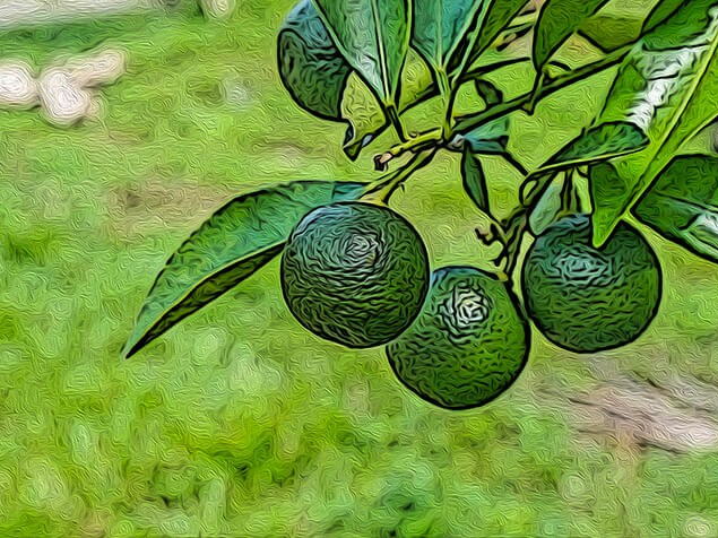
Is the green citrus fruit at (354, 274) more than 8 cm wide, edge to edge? Nope
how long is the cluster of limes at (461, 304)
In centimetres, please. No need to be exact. around 11 cm
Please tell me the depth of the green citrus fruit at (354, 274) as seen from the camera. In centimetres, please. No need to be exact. Around 47 cm.
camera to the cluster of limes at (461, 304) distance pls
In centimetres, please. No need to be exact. About 50 cm.
